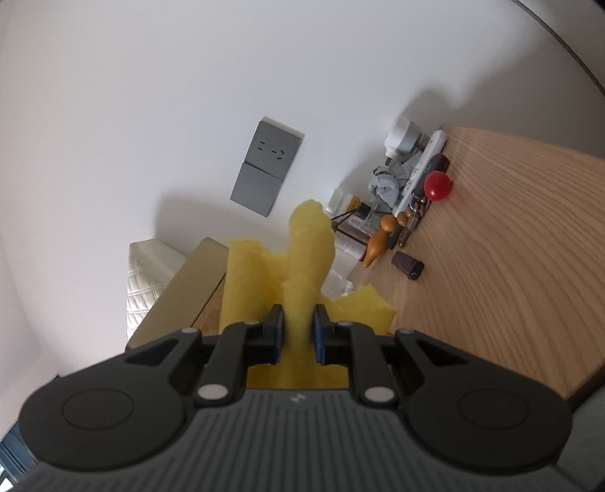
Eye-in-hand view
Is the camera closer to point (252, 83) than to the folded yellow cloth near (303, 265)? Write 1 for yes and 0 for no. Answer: 0
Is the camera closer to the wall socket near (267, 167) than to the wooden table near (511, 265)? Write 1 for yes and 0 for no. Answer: 0
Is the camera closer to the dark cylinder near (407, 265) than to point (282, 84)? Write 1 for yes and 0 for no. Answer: 1
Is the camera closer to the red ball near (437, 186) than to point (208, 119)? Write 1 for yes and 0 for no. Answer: 1
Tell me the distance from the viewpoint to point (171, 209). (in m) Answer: 0.602m
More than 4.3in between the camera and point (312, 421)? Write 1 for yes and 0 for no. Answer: 0
